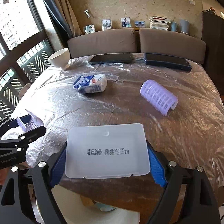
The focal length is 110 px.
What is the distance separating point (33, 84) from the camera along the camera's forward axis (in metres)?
0.376

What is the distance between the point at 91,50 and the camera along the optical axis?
3.977 ft

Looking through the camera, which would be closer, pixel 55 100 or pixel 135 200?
pixel 135 200

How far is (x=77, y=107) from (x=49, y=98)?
0.127 m

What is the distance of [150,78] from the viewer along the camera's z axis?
244 millimetres

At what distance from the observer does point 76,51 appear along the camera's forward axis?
1235 mm

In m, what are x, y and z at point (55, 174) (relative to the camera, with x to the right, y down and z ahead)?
(-0.044, 0.048, 0.062)

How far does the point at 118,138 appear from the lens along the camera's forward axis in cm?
9.2

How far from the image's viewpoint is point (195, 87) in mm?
207

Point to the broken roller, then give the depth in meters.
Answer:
(31, 123), 0.165 meters

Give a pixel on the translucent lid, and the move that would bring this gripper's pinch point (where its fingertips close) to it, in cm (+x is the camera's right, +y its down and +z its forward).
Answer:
(108, 150), offset (-0.1, -0.9, -4.1)

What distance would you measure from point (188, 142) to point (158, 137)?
58 millimetres

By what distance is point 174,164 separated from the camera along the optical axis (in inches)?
2.65

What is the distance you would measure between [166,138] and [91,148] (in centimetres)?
13.4

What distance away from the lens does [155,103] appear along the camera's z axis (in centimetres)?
18.1

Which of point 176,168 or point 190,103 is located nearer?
point 176,168

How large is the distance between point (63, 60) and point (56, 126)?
0.250 m

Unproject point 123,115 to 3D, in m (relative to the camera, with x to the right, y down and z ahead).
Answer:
(0.021, 0.008, 0.200)

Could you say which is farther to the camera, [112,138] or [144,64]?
[144,64]
